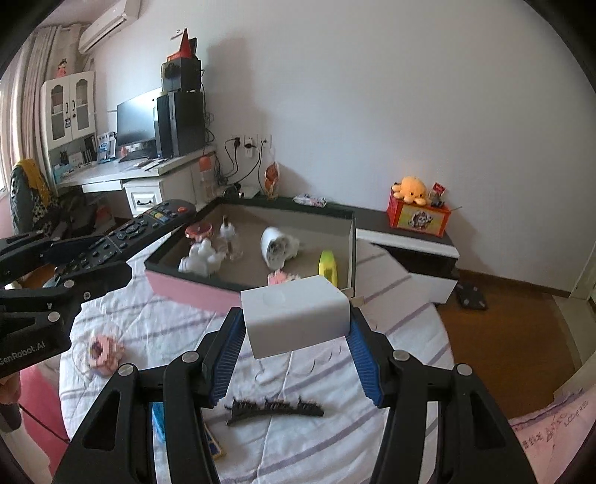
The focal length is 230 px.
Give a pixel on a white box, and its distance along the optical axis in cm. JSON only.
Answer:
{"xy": [298, 317], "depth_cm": 9.6}

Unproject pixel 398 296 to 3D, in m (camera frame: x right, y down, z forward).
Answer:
(0.152, 0.060, 0.306)

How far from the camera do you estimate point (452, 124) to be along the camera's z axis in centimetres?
90.1

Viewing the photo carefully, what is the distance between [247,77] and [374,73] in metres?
0.703

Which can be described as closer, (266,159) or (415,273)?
(415,273)

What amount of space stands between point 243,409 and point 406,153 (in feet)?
4.384

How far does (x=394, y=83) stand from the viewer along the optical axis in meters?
0.875

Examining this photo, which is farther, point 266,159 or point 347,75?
point 266,159

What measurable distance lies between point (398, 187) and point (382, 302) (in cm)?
98.5

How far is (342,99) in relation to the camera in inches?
39.33

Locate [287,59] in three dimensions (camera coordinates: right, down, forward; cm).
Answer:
(-2.9, -107.2, 91.4)

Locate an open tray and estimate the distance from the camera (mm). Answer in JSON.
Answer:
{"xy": [186, 283], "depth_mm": 261}

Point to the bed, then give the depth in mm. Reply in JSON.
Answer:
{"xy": [317, 372], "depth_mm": 217}

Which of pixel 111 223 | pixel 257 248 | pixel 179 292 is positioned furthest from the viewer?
pixel 111 223

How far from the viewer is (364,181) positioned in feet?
4.051

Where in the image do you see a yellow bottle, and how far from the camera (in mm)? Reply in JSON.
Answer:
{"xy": [328, 266], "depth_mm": 332}

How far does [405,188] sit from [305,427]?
1.141 m

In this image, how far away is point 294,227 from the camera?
1.459ft

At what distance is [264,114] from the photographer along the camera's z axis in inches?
44.50

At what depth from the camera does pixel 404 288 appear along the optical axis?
0.320m

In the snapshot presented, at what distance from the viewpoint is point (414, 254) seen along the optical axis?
1069mm
